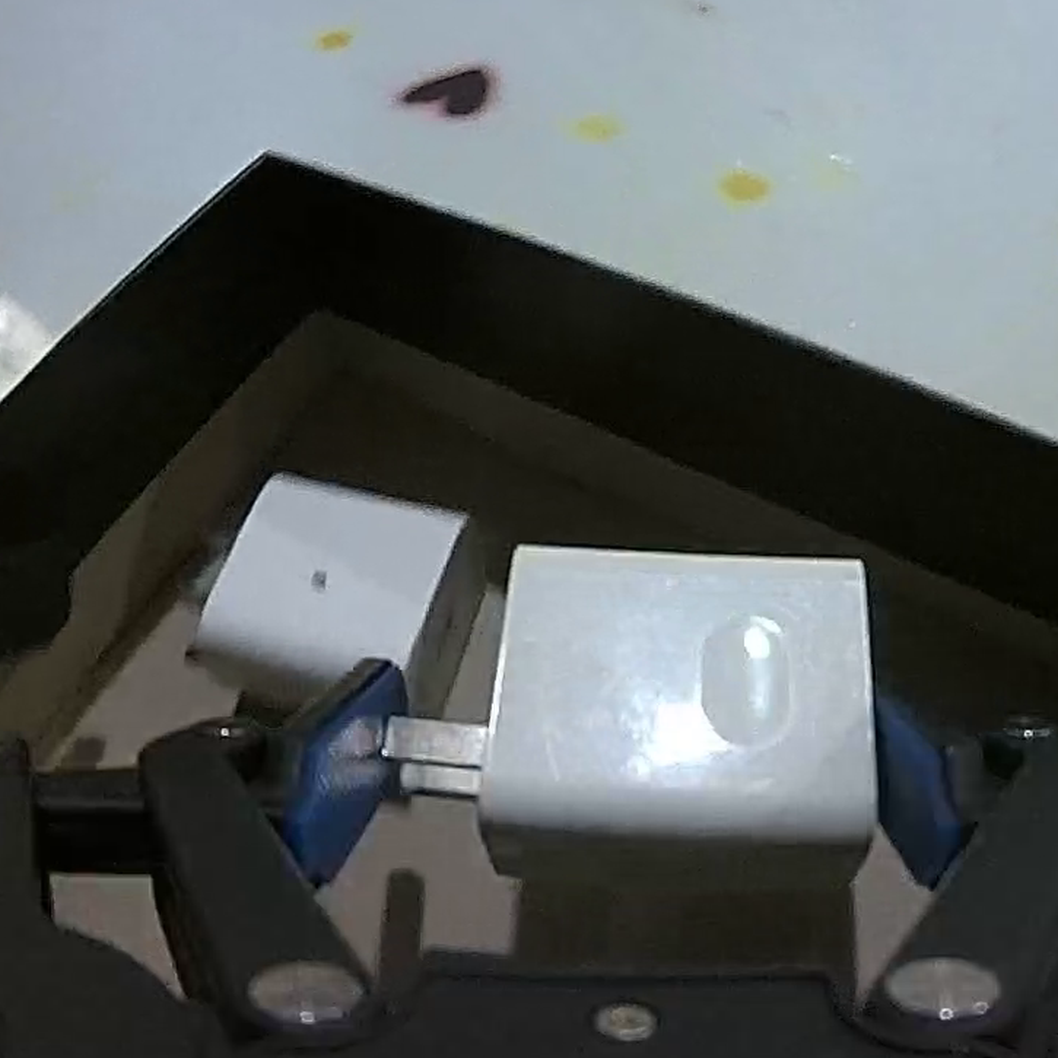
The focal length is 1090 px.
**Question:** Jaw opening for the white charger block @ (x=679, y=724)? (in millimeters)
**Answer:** Maybe 44 millimeters.

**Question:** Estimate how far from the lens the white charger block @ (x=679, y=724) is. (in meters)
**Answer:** Roughly 0.120 meters from the viewpoint.

